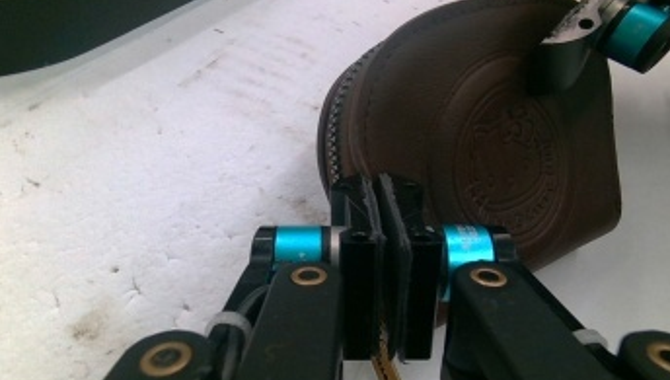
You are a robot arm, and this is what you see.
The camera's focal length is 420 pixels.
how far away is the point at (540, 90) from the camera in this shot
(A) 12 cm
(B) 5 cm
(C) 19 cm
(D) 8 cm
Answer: (A)
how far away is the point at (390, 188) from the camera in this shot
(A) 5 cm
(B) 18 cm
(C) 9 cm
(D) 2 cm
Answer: (C)
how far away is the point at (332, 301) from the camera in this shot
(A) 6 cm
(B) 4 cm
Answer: (A)
